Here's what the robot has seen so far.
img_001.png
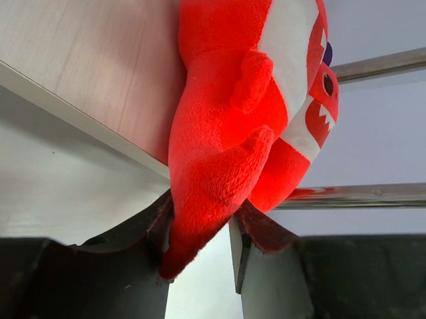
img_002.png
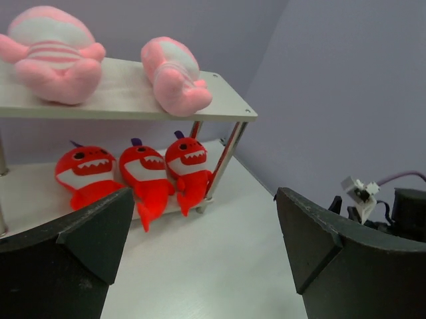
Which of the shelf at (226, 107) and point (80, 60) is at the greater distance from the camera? That's the shelf at (226, 107).
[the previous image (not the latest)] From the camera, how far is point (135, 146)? It's 14.3 cm away.
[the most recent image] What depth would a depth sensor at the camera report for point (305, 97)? Roughly 83.5 cm.
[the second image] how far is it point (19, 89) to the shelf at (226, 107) Roughly 34.9 cm in a straight line.
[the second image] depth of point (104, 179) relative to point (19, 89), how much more Around 20.8 cm deeper.
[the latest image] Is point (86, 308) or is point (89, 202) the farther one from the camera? Point (89, 202).
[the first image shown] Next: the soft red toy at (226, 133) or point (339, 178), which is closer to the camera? The soft red toy at (226, 133) is closest.
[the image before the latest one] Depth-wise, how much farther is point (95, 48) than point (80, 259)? Roughly 7.9 cm.
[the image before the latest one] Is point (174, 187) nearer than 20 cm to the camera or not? yes
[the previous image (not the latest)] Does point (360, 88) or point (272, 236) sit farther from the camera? Point (360, 88) is further.
